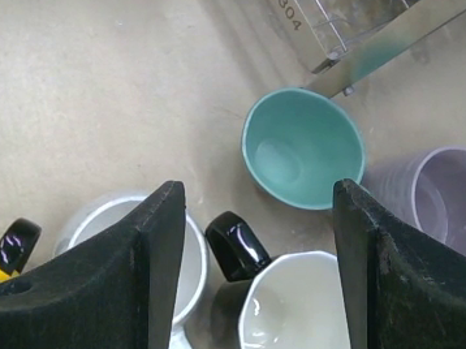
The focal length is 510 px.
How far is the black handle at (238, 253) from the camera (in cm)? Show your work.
Actual size: about 3.9 cm
Endpoints: (216, 219), (254, 277)
Size in pixels = sqrt((254 - 216)^2 + (277 - 219)^2) = 69 px
Distance from the camera = focal length * actual size / size in pixels = 510 * 3.9 / 69 = 28.8 cm
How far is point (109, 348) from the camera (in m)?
0.076
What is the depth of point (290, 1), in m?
0.377
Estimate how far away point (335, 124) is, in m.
0.387
